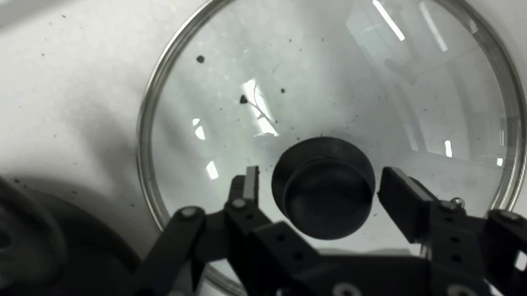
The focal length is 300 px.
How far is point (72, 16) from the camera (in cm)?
19.7
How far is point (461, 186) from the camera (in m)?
0.207
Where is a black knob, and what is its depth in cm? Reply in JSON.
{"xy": [322, 182], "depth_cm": 16.5}
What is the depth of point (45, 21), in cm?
19.9
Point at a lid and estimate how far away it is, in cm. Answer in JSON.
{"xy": [385, 75], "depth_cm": 19.0}
